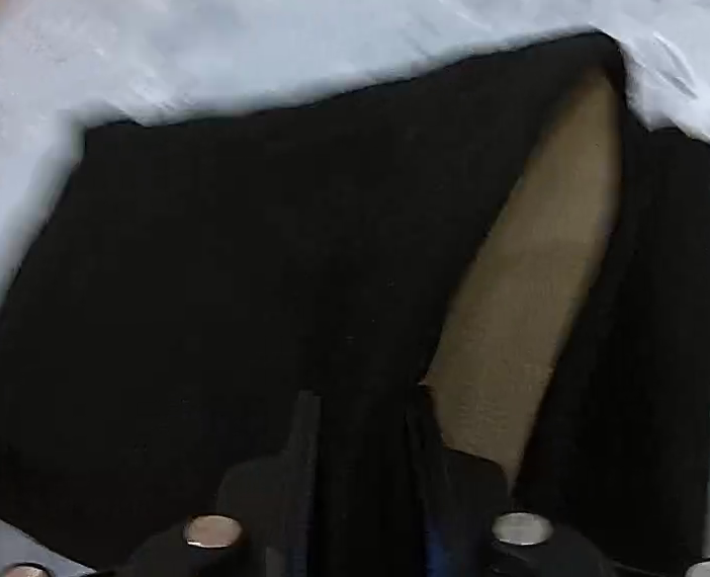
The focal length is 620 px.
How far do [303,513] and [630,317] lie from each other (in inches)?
4.59

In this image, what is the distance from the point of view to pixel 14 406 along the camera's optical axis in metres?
0.23

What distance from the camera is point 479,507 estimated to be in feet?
0.28

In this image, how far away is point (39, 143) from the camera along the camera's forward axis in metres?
0.48

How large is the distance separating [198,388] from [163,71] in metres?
0.33

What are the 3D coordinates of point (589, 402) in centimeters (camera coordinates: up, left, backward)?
(-3.0, -6.1, -15.5)

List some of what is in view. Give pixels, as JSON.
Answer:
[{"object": "black pants", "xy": [282, 284]}]

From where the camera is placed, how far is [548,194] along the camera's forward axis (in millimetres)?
169

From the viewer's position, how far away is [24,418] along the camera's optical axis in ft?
0.74

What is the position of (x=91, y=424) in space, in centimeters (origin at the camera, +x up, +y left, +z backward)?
(-5.1, 9.6, -21.2)

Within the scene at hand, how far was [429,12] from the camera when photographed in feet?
1.12

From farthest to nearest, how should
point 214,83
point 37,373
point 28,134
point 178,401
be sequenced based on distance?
point 28,134, point 214,83, point 37,373, point 178,401

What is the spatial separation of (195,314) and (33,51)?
25.21 inches

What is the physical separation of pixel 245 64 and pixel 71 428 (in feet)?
0.89

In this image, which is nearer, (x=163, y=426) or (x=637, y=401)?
(x=637, y=401)

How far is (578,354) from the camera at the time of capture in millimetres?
157

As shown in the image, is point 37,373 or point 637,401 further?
point 37,373

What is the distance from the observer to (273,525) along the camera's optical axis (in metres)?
0.09
